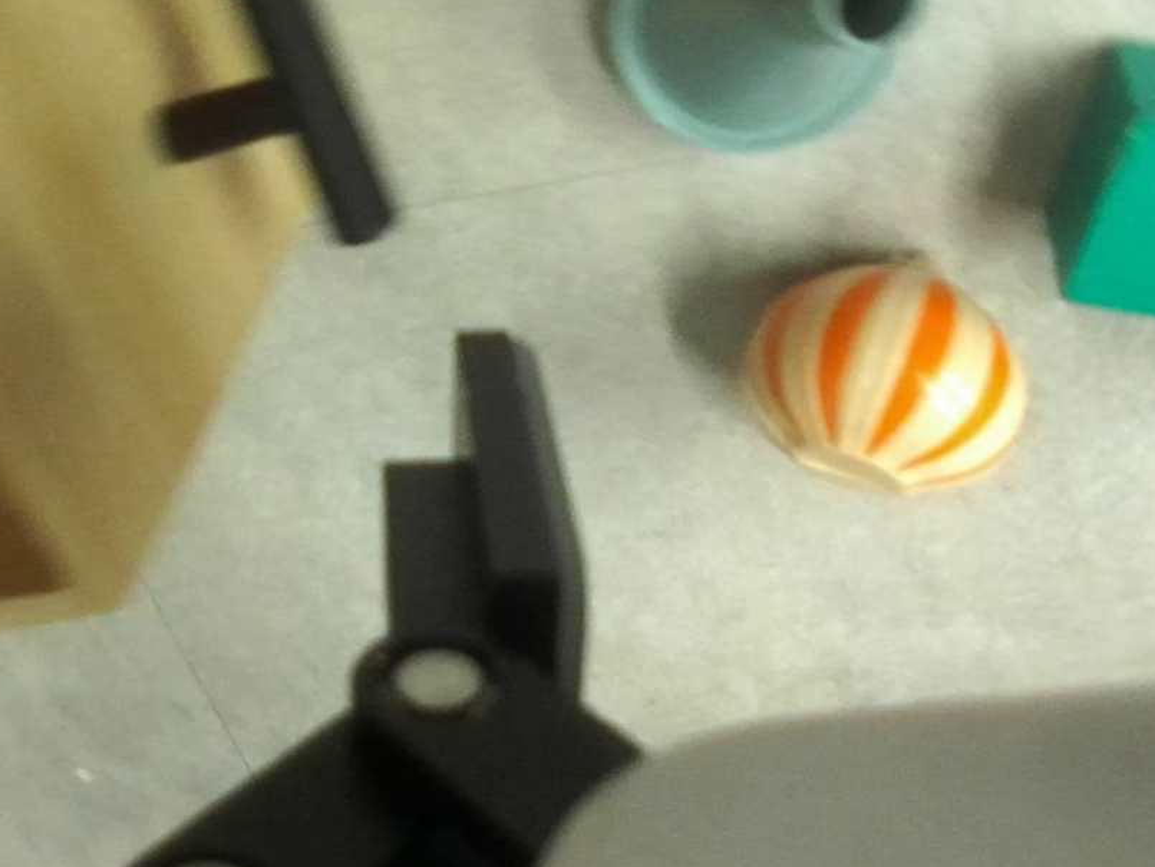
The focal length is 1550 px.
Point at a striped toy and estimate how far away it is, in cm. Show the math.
Pixel: (890, 381)
Edge pixels: (783, 292), (987, 469)
Size in the image = √((987 − 783)² + (469 − 292)²) = 270 px
True size ≈ 5.1 cm
Depth = focal length × true size / size in the image = 1550 × 5.1 / 270 = 29.3 cm
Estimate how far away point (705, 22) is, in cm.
29.3
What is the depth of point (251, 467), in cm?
40.2
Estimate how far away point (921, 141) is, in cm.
30.8
